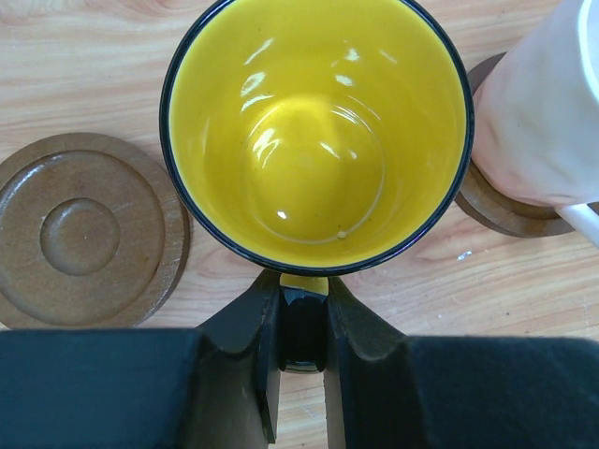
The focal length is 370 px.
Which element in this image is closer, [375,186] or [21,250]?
[375,186]

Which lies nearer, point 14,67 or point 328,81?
point 328,81

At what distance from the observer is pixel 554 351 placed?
0.111 ft

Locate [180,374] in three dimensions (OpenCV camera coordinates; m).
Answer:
(-0.013, 0.015, 0.037)

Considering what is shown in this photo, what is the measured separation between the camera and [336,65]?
12.9cm

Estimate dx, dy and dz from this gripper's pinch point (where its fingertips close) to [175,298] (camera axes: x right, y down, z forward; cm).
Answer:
(-6.9, 2.0, 4.6)

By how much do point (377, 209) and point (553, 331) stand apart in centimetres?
14.5

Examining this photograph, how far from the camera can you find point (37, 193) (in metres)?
0.189

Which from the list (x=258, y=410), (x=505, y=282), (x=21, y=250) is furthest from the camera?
(x=505, y=282)

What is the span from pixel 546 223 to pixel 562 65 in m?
0.104

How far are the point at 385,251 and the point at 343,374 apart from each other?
39mm

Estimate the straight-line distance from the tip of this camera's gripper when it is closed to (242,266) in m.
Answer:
0.060

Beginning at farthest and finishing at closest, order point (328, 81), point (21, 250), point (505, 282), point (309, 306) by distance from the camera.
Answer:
point (505, 282)
point (21, 250)
point (328, 81)
point (309, 306)

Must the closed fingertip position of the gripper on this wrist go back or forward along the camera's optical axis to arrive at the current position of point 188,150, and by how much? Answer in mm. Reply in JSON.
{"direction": "back", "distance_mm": 41}

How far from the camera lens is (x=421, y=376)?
0.035m

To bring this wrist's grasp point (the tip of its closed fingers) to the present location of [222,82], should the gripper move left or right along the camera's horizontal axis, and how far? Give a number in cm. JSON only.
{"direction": "left", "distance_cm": 2.7}

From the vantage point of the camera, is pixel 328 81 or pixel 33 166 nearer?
pixel 328 81

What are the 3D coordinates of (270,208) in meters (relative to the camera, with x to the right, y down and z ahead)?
(-0.014, -0.008, 0.146)

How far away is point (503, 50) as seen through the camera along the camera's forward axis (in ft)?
0.722

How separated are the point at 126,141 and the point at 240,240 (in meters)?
0.127

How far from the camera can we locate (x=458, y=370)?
33mm

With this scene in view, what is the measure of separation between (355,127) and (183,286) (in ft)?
0.402

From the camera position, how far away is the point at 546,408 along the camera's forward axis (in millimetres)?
31

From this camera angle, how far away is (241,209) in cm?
13.8

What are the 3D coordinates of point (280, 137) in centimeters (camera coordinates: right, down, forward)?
(-1.0, -3.6, 14.5)

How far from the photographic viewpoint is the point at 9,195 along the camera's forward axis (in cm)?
18.7

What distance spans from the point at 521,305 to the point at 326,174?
0.472 feet
